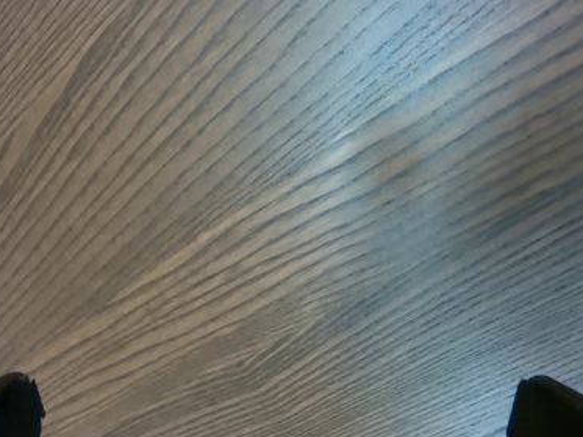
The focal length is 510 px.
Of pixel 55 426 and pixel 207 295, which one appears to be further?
pixel 55 426

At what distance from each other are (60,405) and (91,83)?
0.228 metres

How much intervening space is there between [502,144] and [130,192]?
0.197 m

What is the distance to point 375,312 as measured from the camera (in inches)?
10.27

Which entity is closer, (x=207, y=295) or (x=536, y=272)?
(x=536, y=272)

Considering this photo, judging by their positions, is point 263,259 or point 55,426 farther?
point 55,426

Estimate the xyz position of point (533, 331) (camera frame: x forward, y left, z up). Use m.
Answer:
(0.238, -0.112, -0.053)

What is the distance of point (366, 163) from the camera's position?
24.3 cm

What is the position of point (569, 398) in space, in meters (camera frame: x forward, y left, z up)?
(0.081, -0.044, -0.029)

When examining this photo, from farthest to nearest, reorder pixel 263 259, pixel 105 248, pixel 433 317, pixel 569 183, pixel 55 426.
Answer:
pixel 55 426, pixel 105 248, pixel 263 259, pixel 433 317, pixel 569 183

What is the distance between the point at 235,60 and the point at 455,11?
10.4cm

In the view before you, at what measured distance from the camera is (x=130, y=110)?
0.275m

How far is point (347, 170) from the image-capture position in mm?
247

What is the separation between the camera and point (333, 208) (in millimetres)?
253

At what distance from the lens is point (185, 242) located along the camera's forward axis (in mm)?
286

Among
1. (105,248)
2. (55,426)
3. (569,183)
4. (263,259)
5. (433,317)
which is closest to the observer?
(569,183)

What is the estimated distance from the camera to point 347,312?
0.266 meters

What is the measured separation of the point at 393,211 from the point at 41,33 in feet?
0.717

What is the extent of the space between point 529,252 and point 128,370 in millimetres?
246

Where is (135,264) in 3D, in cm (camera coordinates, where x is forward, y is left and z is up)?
(30.1, 9.4, -2.8)

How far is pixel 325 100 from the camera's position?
241 millimetres

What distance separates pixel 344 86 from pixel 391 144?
0.114ft

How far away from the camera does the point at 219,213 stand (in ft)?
0.900
